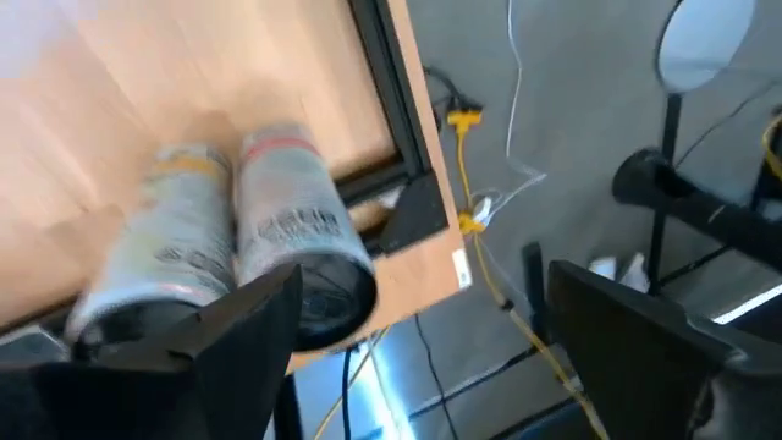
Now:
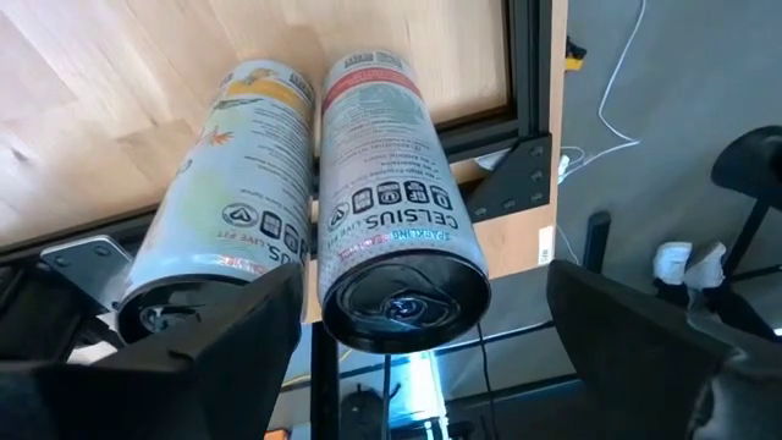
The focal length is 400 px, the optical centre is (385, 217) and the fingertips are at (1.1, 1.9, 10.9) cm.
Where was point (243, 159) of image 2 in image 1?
[172, 217]
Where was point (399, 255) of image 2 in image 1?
[297, 260]
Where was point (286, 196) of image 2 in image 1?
[210, 240]
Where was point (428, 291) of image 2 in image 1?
[327, 289]
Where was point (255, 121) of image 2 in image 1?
[180, 188]
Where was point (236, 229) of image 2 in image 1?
[169, 265]
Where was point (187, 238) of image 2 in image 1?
[129, 277]
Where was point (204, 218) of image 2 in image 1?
[142, 261]
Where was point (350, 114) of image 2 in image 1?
[257, 172]
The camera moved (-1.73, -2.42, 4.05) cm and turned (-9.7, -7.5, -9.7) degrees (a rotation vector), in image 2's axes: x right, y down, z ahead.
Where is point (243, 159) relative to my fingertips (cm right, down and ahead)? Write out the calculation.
Same point in image 1: (172, 217)
Lens distortion: small
Corrected for the turn = (172, 217) rotated by (9.7, 7.5, 9.7) degrees = (240, 120)
Disparity in y = 120 - 159 = -39 px
Pixels from centre = 120 - 217 = -97 px
Depth = (focal length * move down - pixels from centre * move ahead) / disparity = (400 * (-2.42) - (-97) * 4.05) / (-39) = (-968 - (-392.85)) / (-39) = -575.15 / (-39) = 14.7 cm
Right of the camera = (x - centre x) * depth / focal length = (243 - 385) * 14.7 / 400 = -5.2 cm
Down from the camera = (y - centre y) * depth / focal length = (159 - 217) * 14.7 / 400 = -2.1 cm
Offset = (right, down, depth) - fingertips = (-5.2, -2.1, 14.7) - (1.1, 1.9, 10.9) = (-6.3, -4.0, 3.8) cm
Is that point where the fingertips would close? no
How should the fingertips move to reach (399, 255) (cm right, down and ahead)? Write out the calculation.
Same point in image 1: (297, 260)
Lens distortion: small
Corrected for the turn = (297, 260) rotated by (9.7, 7.5, 9.7) degrees = (350, 181)
Disparity in y = 181 - 255 = -74 px
Pixels from centre = 181 - 217 = -36 px
Depth = (focal length * move down - pixels from centre * move ahead) / disparity = (400 * (-2.42) - (-36) * 4.05) / (-74) = (-968 - (-145.8)) / (-74) = -822.2 / (-74) = 11.1 cm
Right of the camera = (x - centre x) * depth / focal length = (399 - 385) * 11.1 / 400 = 0.4 cm
Down from the camera = (y - centre y) * depth / focal length = (255 - 217) * 11.1 / 400 = 1.1 cm
Offset = (right, down, depth) - fingertips = (0.4, 1.1, 11.1) - (1.1, 1.9, 10.9) = (-0.7, -0.8, 0.2) cm
Is that point where the fingertips would close? yes
